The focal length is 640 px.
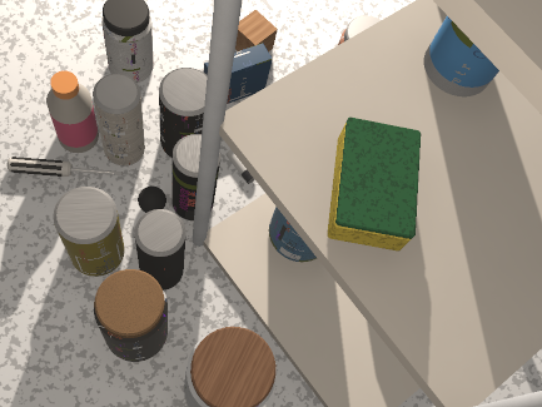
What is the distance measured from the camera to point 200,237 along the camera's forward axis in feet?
2.51

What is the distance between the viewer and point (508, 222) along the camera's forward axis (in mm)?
535

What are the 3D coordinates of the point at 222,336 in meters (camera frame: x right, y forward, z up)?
(-0.048, 0.609, -0.129)

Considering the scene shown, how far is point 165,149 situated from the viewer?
82.7cm

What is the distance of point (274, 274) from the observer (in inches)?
30.69

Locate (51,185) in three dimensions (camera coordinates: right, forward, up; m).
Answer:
(-0.277, 0.799, 0.022)

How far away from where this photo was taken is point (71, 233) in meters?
0.65

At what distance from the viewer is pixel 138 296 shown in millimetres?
620

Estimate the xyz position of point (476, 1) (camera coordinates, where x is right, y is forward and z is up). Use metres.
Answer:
(0.078, 0.249, 0.077)

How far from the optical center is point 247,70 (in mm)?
832

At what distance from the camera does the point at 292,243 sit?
739 mm

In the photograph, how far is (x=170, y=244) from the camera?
0.65 meters
